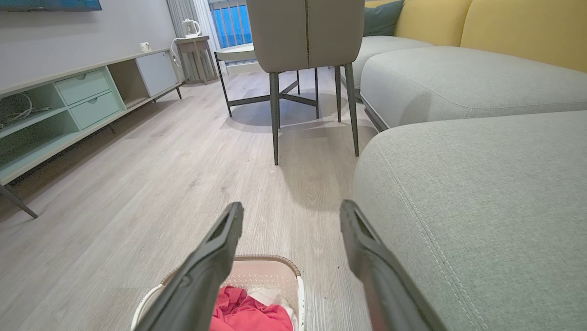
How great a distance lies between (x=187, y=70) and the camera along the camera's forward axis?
126.01 inches

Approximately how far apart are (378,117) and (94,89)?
176.4cm

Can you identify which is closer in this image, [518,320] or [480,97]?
[518,320]

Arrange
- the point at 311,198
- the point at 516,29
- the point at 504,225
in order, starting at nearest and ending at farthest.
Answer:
the point at 504,225 < the point at 311,198 < the point at 516,29

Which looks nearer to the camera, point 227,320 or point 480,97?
point 227,320

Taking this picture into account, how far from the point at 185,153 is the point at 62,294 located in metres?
0.868

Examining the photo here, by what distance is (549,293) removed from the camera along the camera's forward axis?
0.205 meters

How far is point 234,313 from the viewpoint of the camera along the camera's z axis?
0.501 m

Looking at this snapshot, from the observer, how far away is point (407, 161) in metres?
0.415

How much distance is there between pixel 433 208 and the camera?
1.064 feet

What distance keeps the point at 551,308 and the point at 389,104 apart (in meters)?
0.988

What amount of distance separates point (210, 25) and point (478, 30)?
325.1cm

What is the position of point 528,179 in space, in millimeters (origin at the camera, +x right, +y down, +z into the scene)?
(309, 18, 310)

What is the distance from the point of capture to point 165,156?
4.579 ft

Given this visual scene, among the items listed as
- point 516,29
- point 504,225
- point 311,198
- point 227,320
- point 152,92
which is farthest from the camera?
point 152,92

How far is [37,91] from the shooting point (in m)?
1.281

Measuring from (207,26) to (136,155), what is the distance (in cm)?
266.9

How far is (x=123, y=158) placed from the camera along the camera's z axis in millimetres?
1432

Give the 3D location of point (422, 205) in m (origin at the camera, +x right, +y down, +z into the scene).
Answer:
(0.180, 0.056, 0.337)

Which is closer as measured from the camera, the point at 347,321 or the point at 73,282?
the point at 347,321

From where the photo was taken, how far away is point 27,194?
3.961 ft

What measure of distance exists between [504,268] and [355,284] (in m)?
0.411

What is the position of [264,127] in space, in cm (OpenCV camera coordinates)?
(-19.0, -24.9, 158.7)
